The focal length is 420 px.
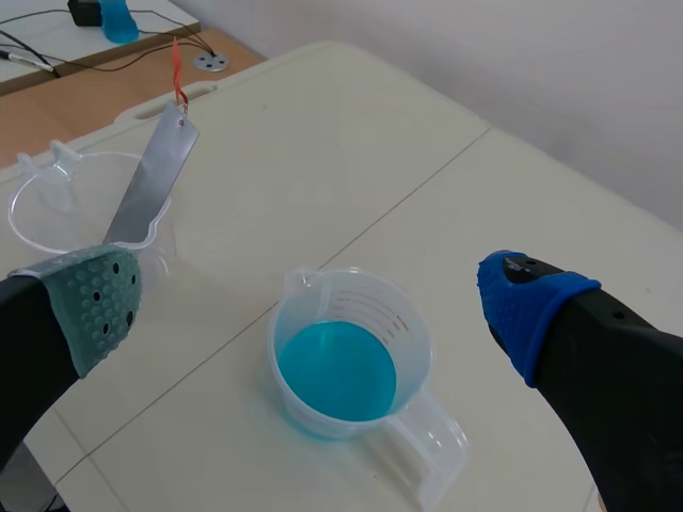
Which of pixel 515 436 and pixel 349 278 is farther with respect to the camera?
pixel 515 436

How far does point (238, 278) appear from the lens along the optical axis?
336 millimetres

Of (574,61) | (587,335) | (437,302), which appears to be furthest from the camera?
(574,61)

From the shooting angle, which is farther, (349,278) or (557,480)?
(557,480)

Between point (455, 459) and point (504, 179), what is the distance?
32.1cm

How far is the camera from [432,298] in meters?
0.35

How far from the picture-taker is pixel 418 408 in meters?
0.22

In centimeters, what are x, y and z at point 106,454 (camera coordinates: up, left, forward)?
(-12.2, 14.6, 24.9)

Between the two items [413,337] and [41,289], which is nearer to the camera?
[41,289]

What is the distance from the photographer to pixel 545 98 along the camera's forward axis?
1.934 feet

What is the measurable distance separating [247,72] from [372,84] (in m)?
0.16

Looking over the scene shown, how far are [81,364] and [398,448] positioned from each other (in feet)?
0.76

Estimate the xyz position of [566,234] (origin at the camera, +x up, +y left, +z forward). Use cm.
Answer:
(1.9, -21.7, 41.3)

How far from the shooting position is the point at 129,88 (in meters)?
0.80

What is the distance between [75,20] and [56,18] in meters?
0.05

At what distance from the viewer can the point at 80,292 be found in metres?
0.09

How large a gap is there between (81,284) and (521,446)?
29.1cm

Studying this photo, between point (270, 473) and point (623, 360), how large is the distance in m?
0.24

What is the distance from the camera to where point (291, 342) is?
27.7cm

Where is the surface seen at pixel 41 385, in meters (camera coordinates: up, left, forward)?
(-0.026, 0.060, 0.081)

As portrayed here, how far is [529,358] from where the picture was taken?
0.304 feet

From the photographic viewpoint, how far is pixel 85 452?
0.25 metres

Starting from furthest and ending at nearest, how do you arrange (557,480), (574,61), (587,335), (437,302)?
(574,61) > (437,302) > (557,480) > (587,335)
